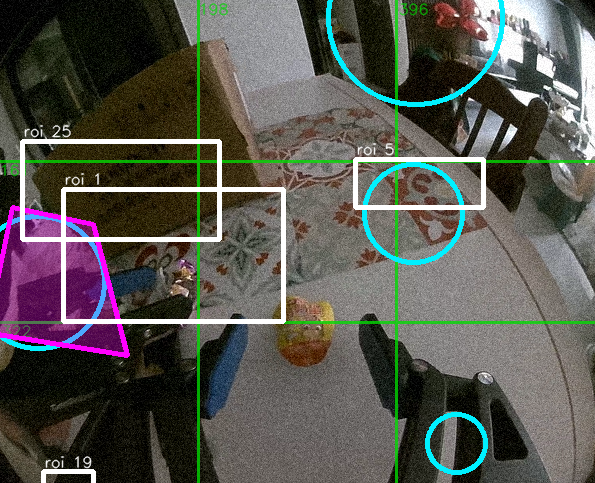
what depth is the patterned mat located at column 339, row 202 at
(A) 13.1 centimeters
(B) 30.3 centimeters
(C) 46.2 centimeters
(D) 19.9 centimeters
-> D
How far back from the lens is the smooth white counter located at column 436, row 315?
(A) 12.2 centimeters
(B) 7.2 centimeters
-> A
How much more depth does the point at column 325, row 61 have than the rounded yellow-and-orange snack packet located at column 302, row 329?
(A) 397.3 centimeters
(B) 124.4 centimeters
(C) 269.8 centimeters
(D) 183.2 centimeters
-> C
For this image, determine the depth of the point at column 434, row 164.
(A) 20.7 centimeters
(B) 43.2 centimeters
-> A
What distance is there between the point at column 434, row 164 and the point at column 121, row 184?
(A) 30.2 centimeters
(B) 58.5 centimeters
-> A
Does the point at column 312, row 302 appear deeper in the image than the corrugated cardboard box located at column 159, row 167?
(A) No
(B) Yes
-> A
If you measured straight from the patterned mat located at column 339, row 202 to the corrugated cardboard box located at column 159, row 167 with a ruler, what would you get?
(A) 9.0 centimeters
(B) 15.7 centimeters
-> B
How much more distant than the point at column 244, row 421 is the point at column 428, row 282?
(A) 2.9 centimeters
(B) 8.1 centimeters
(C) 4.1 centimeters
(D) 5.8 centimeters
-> A
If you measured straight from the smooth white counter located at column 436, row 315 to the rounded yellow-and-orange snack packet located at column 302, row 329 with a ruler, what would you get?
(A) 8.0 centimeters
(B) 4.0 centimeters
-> A
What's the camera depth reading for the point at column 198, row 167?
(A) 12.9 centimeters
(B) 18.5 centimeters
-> B
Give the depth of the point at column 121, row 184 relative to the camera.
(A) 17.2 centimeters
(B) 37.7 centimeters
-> A
